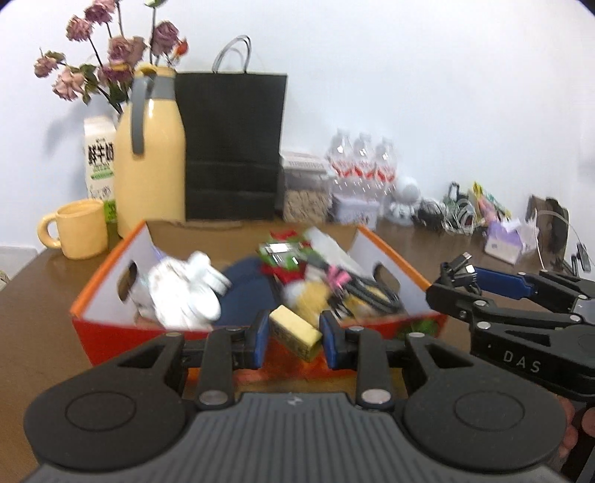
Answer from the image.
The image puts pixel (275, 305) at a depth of 24.9 centimetres.
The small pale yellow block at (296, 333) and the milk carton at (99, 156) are 56.5 centimetres apart.
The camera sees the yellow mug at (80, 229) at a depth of 35.0 centimetres.
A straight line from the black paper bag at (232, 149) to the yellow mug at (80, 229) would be 34.8 centimetres long.
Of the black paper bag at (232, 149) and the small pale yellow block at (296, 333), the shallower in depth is the small pale yellow block.
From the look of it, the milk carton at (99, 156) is 44.8 centimetres from the camera.
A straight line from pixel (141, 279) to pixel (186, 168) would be 36.2 centimetres long.
